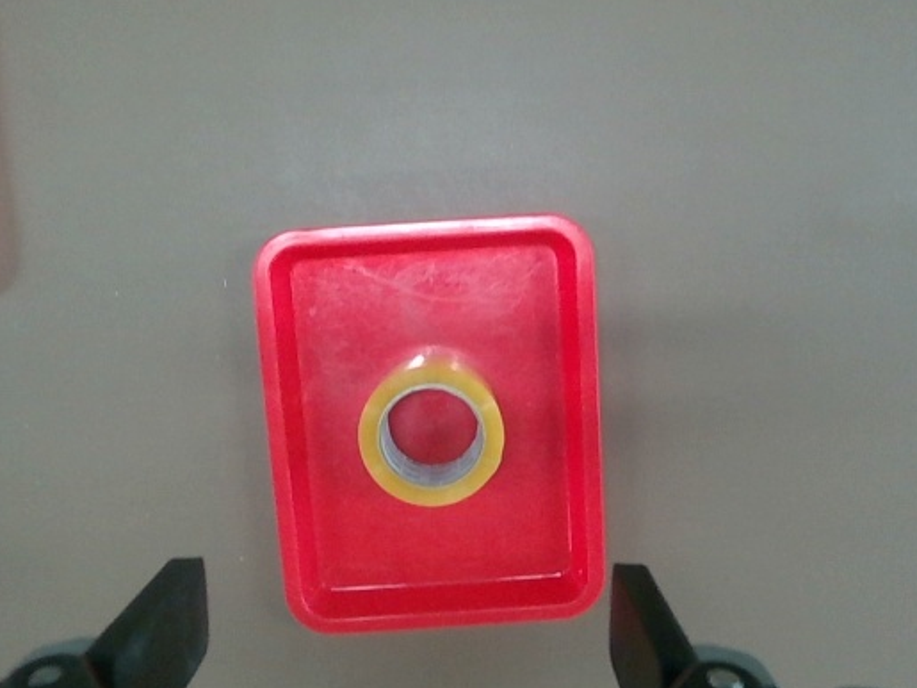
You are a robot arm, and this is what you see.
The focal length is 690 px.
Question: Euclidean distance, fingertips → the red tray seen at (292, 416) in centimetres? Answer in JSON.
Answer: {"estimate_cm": 41.6}

